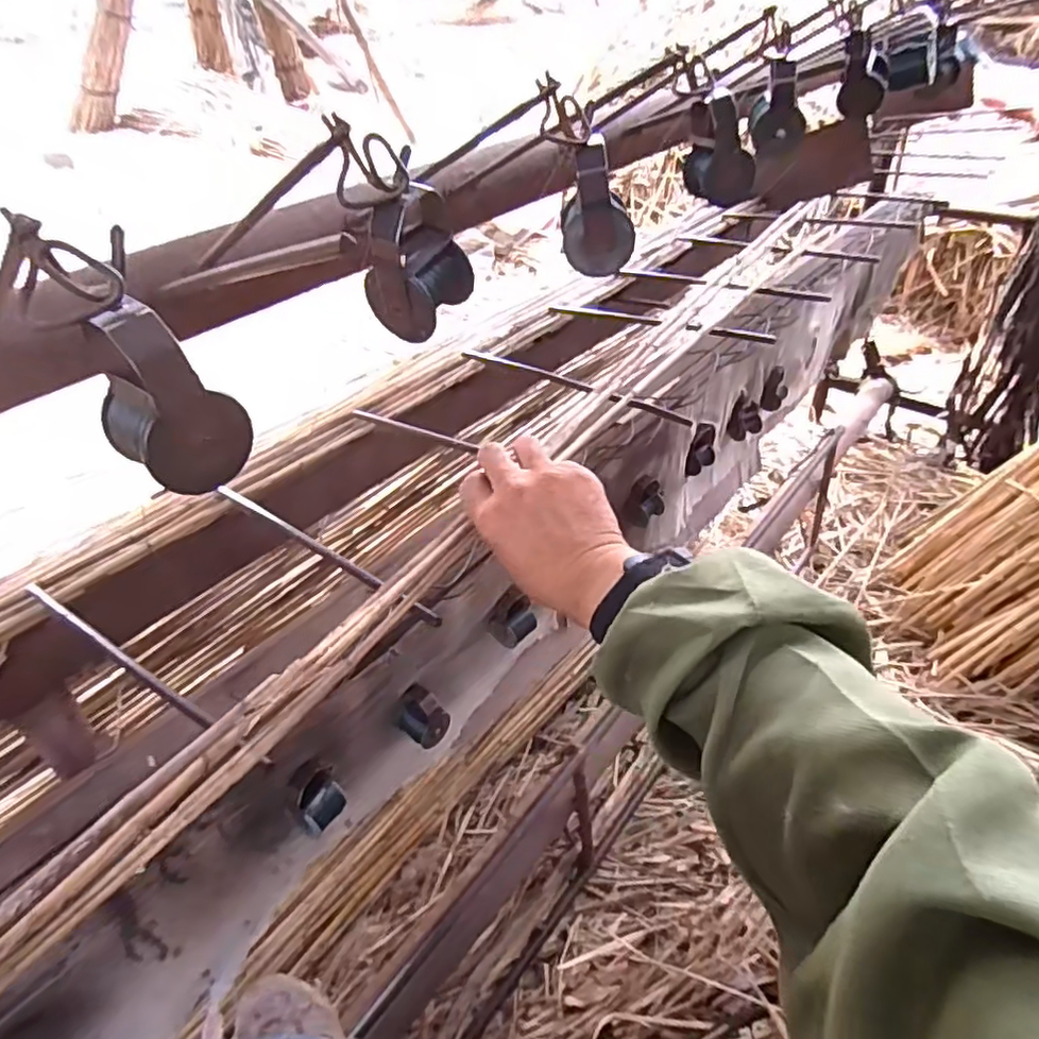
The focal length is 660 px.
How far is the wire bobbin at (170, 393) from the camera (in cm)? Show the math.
Edge pixels: (89, 320), (235, 477)
Real size ≈ 9.0 cm
Size in the image = sqrt((235 - 89)^2 + (477 - 320)^2) = 214 px
Depth = focal length * real size / size in the image = 660 * 9.0 / 214 = 27.8 cm
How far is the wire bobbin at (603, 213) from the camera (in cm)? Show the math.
Edge pixels: (576, 150), (619, 271)
Real size ≈ 8.3 cm
Size in the image = sqrt((619 - 576)^2 + (271 - 150)^2) = 128 px
Depth = focal length * real size / size in the image = 660 * 8.3 / 128 = 42.8 cm
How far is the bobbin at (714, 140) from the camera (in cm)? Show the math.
Edge pixels: (728, 90), (711, 205)
Real size ≈ 9.0 cm
Size in the image = sqrt((728 - 711)^2 + (205 - 90)^2) = 116 px
Depth = focal length * real size / size in the image = 660 * 9.0 / 116 = 51.2 cm
